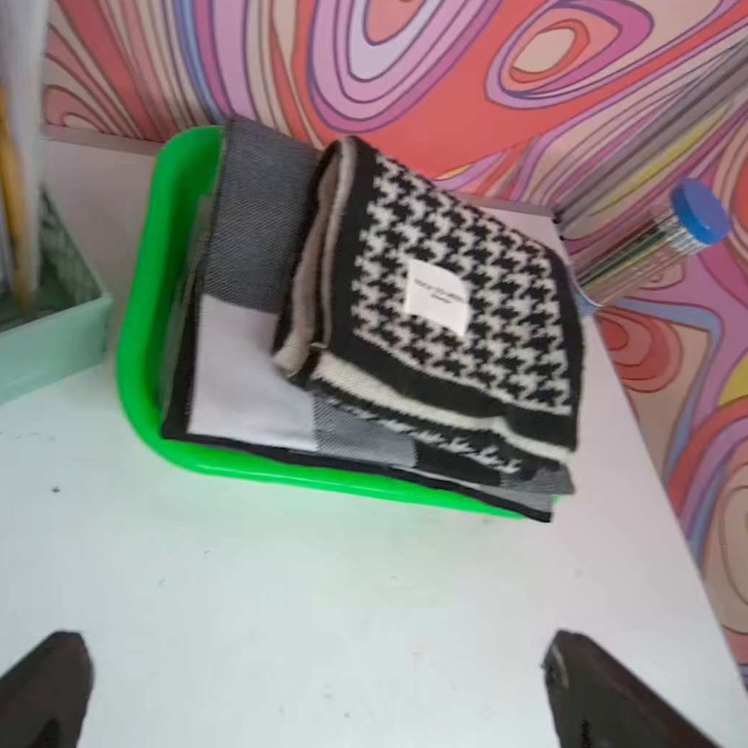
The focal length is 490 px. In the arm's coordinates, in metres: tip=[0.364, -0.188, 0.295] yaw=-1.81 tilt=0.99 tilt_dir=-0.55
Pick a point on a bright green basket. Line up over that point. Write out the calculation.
Bright green basket: at (189, 160)
Where the gripper would land: (133, 648)
Offset right in the image: about -0.018 m (measured in the arm's xy plane; from this camera angle, the point appears right of the landing spot)
Offset up in the image: about 0.314 m
Image right, in the arm's axes = (cos(yaw), sin(yaw)) = (cos(-1.81), sin(-1.81)) = (-0.237, -0.972)
Image up, in the arm's axes = (-sin(yaw), cos(yaw)) = (0.972, -0.237)
Move = offset right * image right + offset up * image up = -0.018 * (-0.237, -0.972) + 0.314 * (0.972, -0.237) = (0.309, -0.057) m
Goal = tip + move = (0.364, -0.188) + (0.309, -0.057) = (0.673, -0.245) m
Distance to move = sqrt(0.309^2 + (-0.057)^2) = 0.314 m
Already lined up (within 0.02 m)? 0.314 >= 0.02, so no
